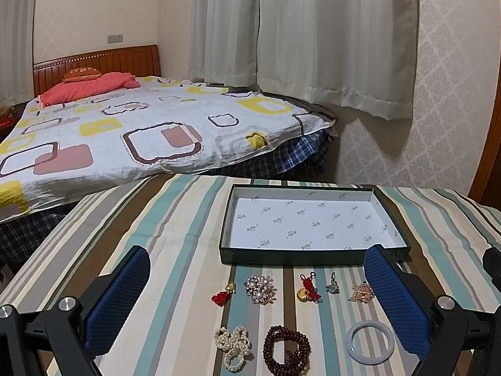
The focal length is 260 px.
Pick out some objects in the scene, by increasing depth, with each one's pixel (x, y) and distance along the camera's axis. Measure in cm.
white jade bangle: [354, 354], 25.3 cm
pearl bracelet: [236, 344], 26.3 cm
green rectangular box: [262, 225], 50.4 cm
red pillow: [62, 92], 160.1 cm
red pillow: [81, 73], 175.5 cm

